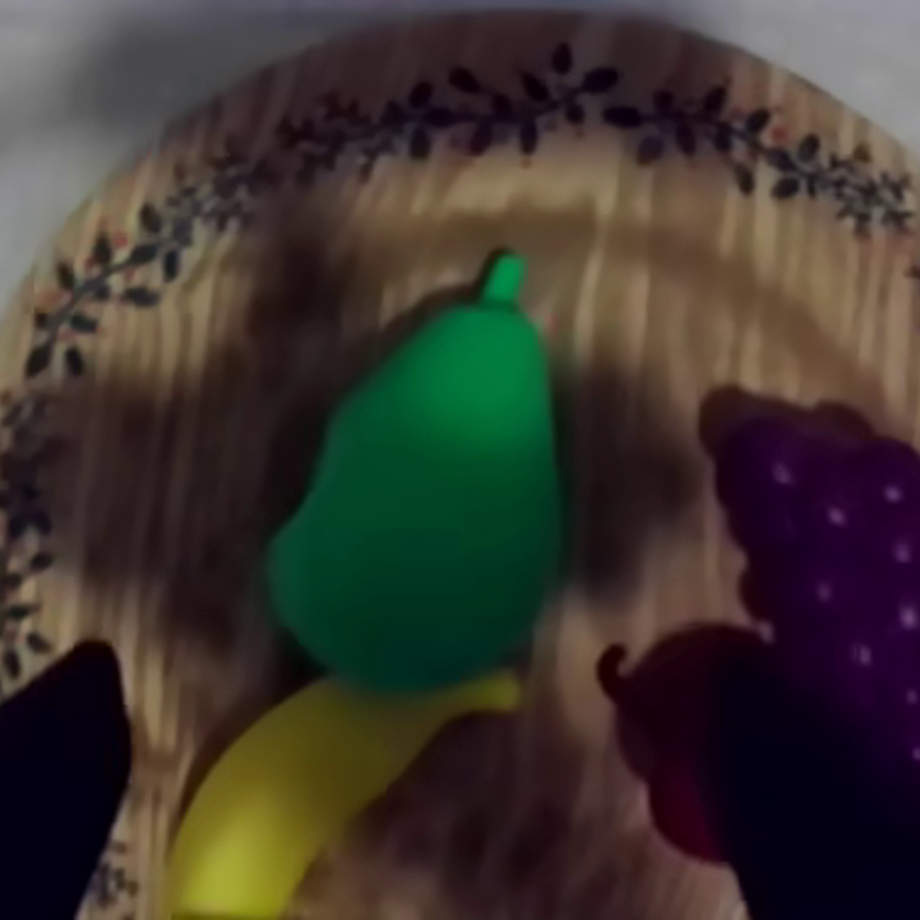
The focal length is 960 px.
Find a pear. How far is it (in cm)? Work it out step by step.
Pixel: (417, 546)
Opposite edges: (355, 680), (530, 322)
Size in pixels = √((530 − 355)² + (680 − 322)²) = 398 px
True size ≈ 8.1 cm
Distance from the camera = focal length × true size ÷ size in pixels = 960 × 8.1 ÷ 398 = 19.5 cm
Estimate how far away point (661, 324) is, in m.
0.218
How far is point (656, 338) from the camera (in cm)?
21.9
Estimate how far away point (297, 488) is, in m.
0.225
